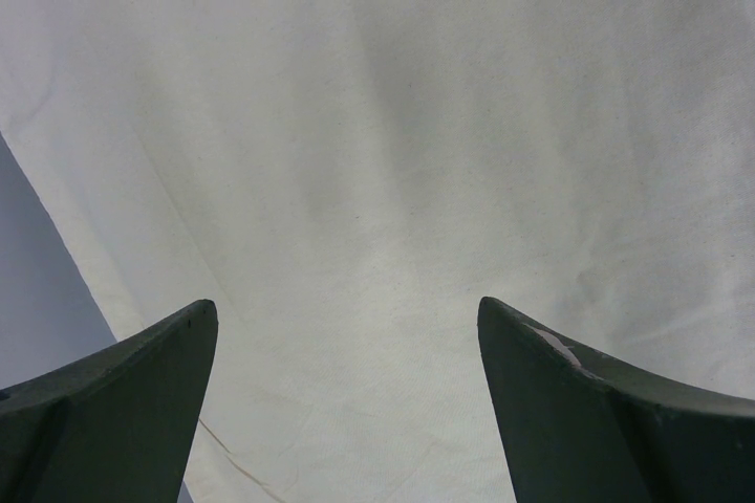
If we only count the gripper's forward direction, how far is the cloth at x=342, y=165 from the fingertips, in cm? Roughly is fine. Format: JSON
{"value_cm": 9}
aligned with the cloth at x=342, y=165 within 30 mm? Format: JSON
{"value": true}
